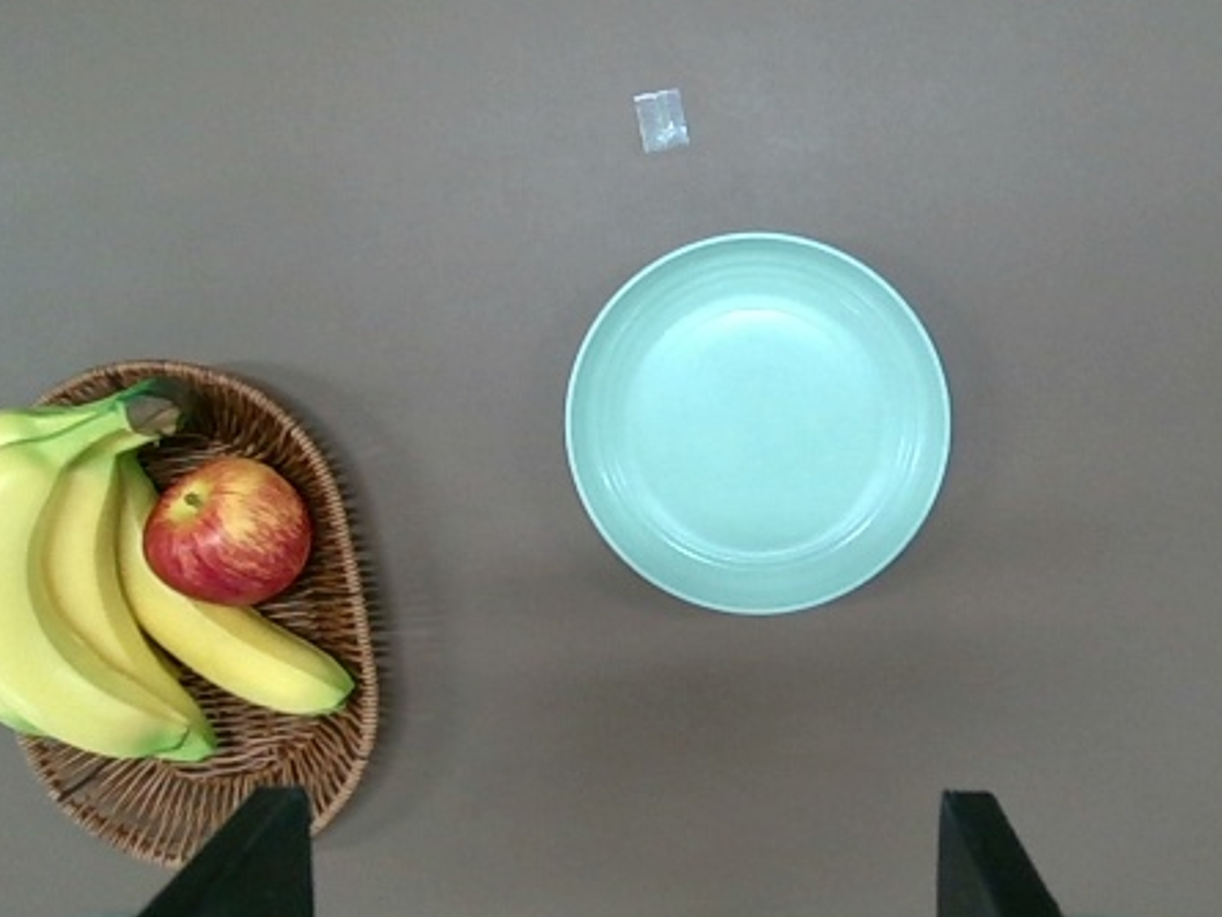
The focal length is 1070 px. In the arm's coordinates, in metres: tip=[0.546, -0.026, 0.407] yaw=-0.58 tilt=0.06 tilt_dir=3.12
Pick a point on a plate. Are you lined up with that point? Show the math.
Plate: at (756, 404)
Spot straight below the gripper: (717, 434)
Gap right in the picture ≈ 0.021 m
Gap up in the picture ≈ 0.015 m
Picture right, in the arm's axes = (cos(yaw), sin(yaw)) = (cos(-0.58), sin(-0.58)) = (0.836, -0.548)
Picture up, in the arm's axes = (-sin(yaw), cos(yaw)) = (0.548, 0.836)
Move = gap right × picture right + gap up × picture up = 0.021 × (0.836, -0.548) + 0.015 × (0.548, 0.836) = (0.026, 0.001) m
New position = tip + move = (0.546, -0.026) + (0.026, 0.001) = (0.572, -0.025) m
Length of the move = √(0.026² + 0.001²) = 0.026 m
Lined up (within 0.02 m)? 0.026 ≥ 0.02, so no
